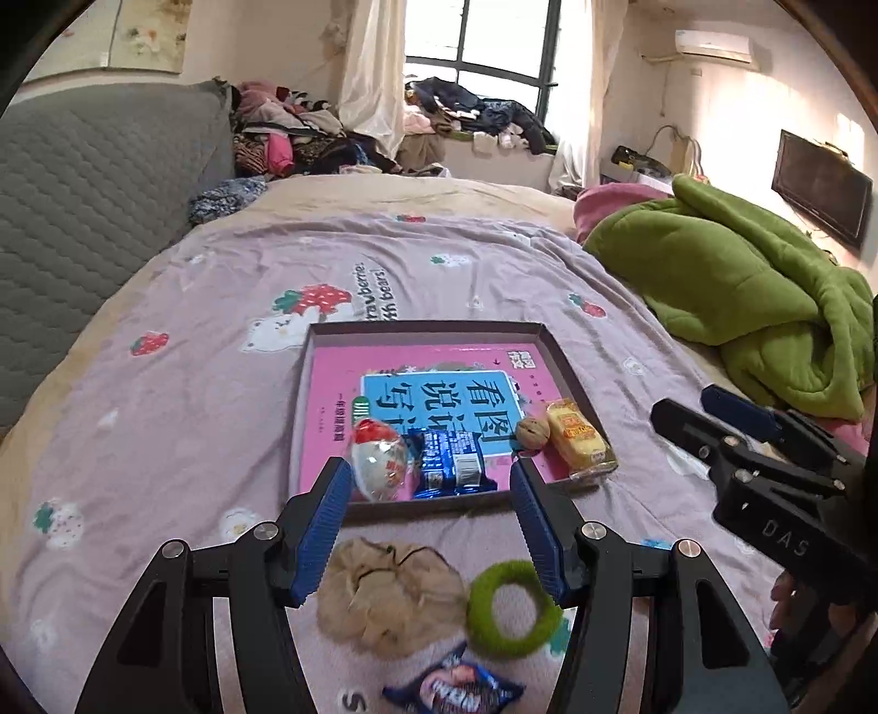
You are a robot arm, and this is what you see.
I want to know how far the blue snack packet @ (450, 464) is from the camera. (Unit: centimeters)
I'd say 27.5 centimeters.
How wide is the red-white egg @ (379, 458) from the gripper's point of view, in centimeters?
4.8 centimeters, roughly.
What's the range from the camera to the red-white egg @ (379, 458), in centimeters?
Somewhere near 25.3 centimeters.
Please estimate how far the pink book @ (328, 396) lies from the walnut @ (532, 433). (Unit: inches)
Approximately 8.3 inches.
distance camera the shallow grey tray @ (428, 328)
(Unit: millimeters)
Somewhere near 417 millimeters.
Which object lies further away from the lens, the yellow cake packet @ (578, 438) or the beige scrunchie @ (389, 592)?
The yellow cake packet.
